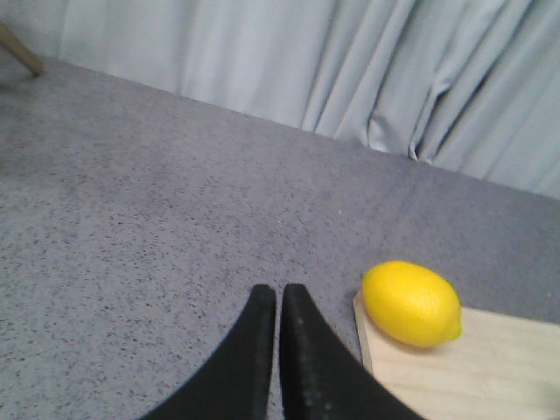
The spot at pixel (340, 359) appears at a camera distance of 7.9 cm.
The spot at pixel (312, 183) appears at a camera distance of 58.6 cm.
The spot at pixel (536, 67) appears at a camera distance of 66.2 cm.
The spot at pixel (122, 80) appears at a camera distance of 65.7 cm.
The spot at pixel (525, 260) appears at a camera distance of 58.5 cm.
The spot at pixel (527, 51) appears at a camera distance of 61.1 cm.
